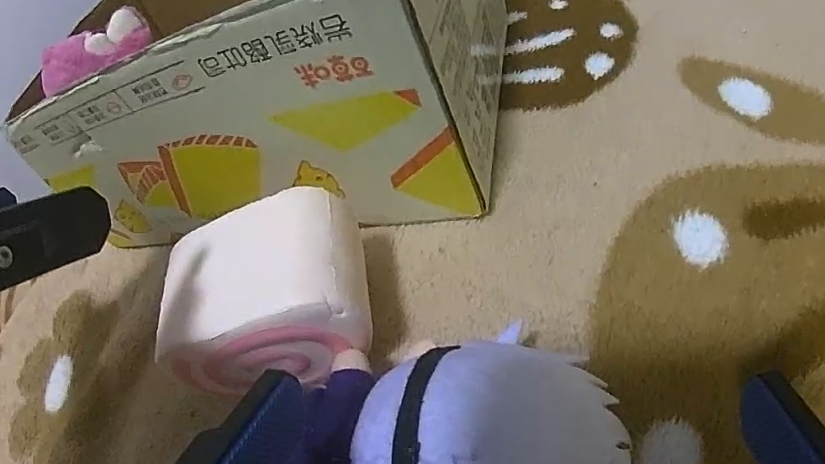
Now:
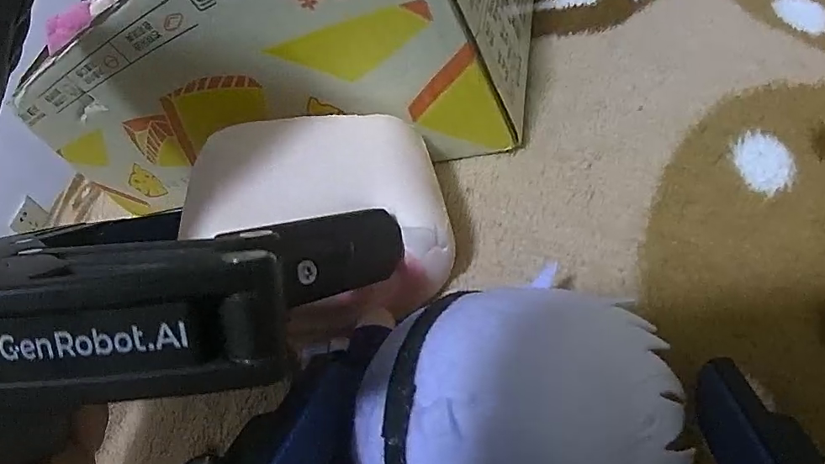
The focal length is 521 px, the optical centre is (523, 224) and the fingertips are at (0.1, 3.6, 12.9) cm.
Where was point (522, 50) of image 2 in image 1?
[491, 123]
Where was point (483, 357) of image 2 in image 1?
[479, 415]
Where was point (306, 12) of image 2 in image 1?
[308, 89]
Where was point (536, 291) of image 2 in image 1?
[508, 348]
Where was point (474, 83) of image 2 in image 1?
[452, 161]
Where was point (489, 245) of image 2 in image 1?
[460, 301]
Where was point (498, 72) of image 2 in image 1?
[472, 150]
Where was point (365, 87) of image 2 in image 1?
[354, 156]
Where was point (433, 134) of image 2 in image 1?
[411, 199]
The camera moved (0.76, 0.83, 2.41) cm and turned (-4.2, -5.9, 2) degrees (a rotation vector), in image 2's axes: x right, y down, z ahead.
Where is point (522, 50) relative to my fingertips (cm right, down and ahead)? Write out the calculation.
Match in image 1: (491, 123)
Lens distortion: too large to triangulate
Depth by eye ~ 19.2 cm
Right of the camera ~ 0.0 cm
Down from the camera ~ -6.7 cm
From the fingertips = (right, down, depth) - fingertips = (0.0, -6.7, 19.2) - (0.1, 3.6, 12.9) = (-0.1, -10.3, 6.3) cm
Between the fingers? no
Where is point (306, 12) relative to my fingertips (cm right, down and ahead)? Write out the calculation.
Match in image 1: (308, 89)
Lens distortion: too large to triangulate
Depth by eye ~ 12.8 cm
Right of the camera ~ -6.1 cm
Down from the camera ~ -6.0 cm
From the fingertips = (right, down, depth) - fingertips = (-6.1, -6.0, 12.8) - (0.1, 3.6, 12.9) = (-6.2, -9.6, -0.1) cm
Between the fingers? no
